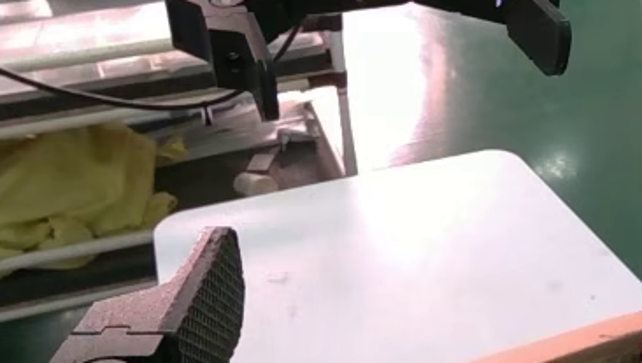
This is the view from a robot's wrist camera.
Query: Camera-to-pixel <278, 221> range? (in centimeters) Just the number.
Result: 109.0
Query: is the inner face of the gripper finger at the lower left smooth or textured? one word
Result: textured
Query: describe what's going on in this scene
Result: a pale work surface sits over a shiny green floor, with dark gripper parts showing at the top and lower left. off to the left there's a rack or shelf with some crumpled yellow material on it. bright light is reflecting off the floor and the surface.
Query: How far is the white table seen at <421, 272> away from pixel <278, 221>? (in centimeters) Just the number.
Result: 23.4
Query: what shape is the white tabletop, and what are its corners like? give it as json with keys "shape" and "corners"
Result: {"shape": "rectangular", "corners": "rounded"}
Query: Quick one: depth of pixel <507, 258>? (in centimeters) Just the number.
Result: 96.6
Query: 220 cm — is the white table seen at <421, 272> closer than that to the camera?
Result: yes
